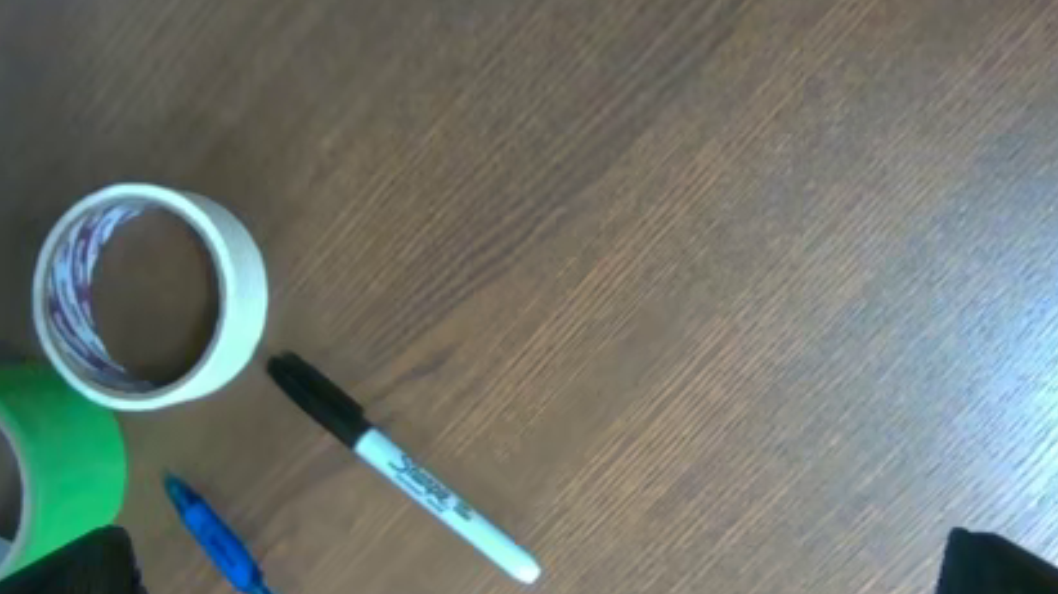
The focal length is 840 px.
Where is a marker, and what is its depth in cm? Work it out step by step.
Location: (325, 399)
Endpoints: (271, 358), (534, 577)
Span in the image = sqrt((534 - 271)**2 + (577 - 358)**2) = 342 px
True span ~ 13.7 cm
Distance from the camera = focal length * true span / span in the image = 840 * 13.7 / 342 = 33.6 cm
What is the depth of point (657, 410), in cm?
32.1
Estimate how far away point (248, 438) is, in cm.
34.6
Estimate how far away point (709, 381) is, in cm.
31.8
